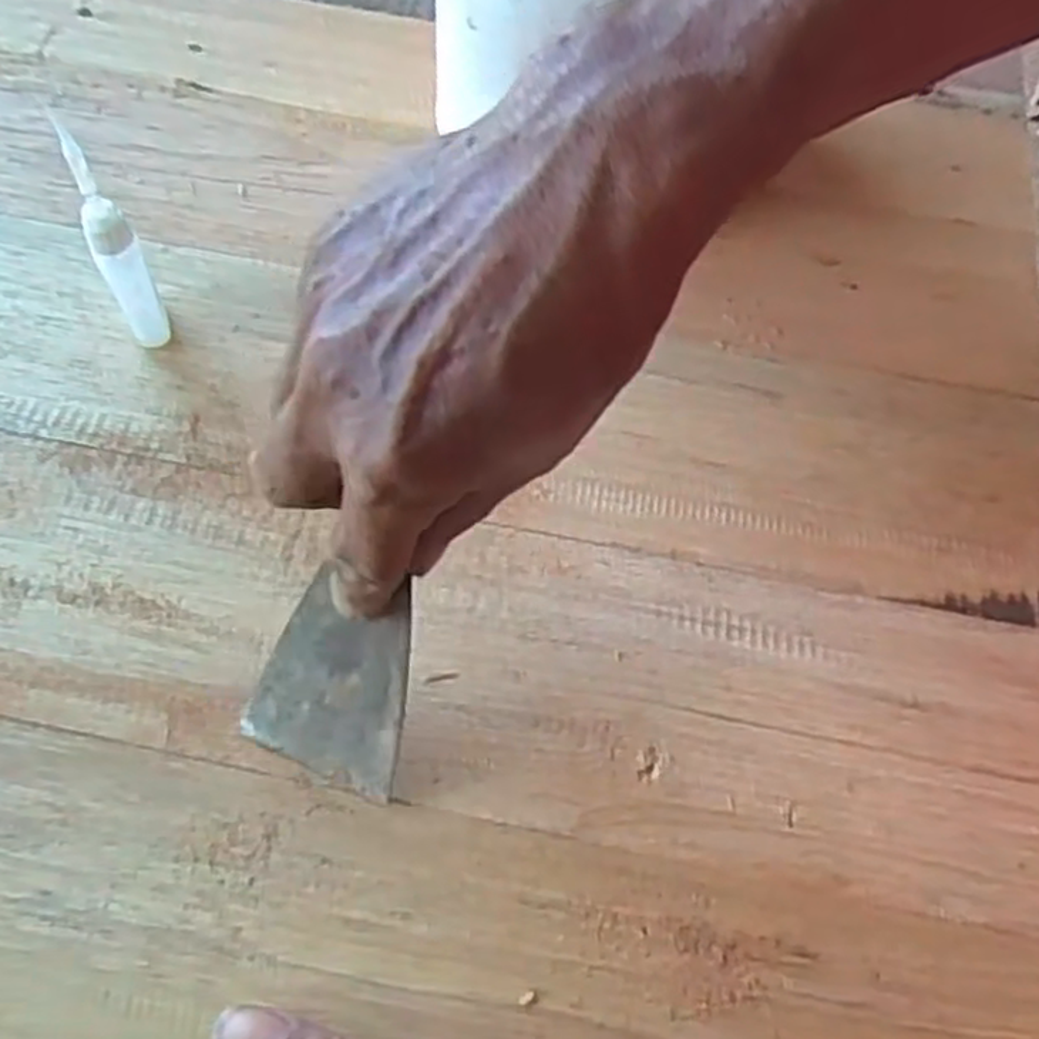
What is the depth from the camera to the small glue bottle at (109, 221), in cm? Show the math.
Edges: (46, 106), (164, 345)
True size parallel to the image plane: about 10.3 cm
Size in the image = sqrt((164 - 46)^2 + (345 - 106)^2) = 267 px
Focal length: about 980 px
Depth = focal length * true size / size in the image = 980 * 10.3 / 267 = 37.8 cm
